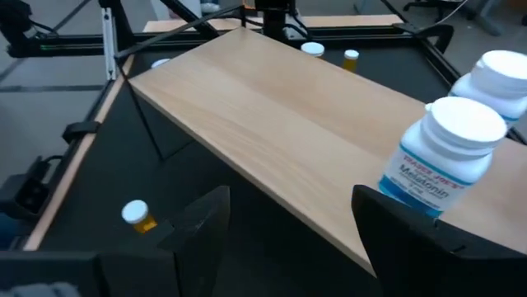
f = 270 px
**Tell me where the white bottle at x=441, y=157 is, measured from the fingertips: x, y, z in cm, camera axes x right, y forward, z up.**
(9.5, 4.9, 1.4)

